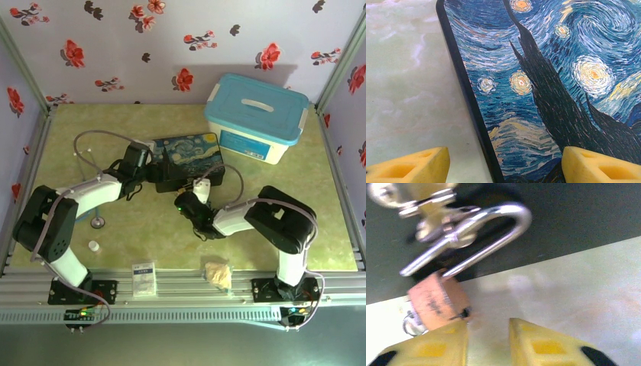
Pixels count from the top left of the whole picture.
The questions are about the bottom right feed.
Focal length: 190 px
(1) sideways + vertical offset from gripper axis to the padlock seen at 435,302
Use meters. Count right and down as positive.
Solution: [-0.024, -0.015]
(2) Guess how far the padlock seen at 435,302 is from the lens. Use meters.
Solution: 0.087
